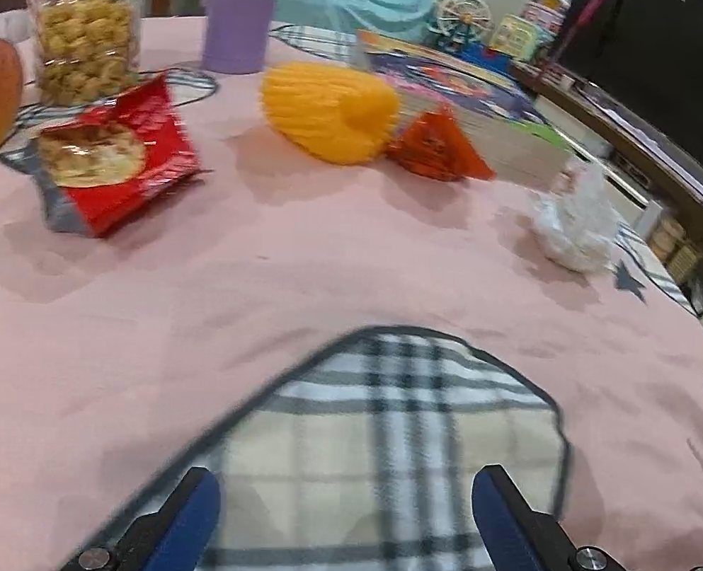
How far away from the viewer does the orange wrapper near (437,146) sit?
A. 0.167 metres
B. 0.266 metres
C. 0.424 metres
B. 0.266 metres
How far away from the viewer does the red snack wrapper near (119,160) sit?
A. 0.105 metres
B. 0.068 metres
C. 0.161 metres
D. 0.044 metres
C. 0.161 metres
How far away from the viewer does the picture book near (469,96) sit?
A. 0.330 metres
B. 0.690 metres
A. 0.330 metres
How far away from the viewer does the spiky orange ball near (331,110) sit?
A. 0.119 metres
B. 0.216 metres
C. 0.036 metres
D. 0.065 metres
B. 0.216 metres
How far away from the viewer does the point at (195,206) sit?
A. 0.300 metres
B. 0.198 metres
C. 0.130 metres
B. 0.198 metres
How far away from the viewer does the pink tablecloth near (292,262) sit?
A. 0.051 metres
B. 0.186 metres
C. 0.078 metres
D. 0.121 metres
B. 0.186 metres
